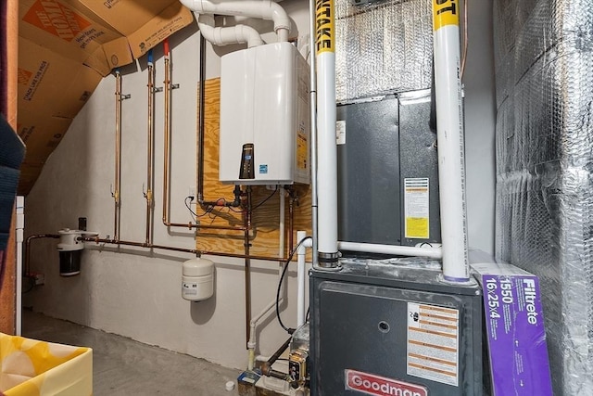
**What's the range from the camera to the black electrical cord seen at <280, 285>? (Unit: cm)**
147.6

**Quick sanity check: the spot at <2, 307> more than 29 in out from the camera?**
yes

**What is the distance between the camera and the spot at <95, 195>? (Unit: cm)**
215.2

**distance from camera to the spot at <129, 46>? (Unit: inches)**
75.4

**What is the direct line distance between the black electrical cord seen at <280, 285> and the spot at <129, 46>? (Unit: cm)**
155.7

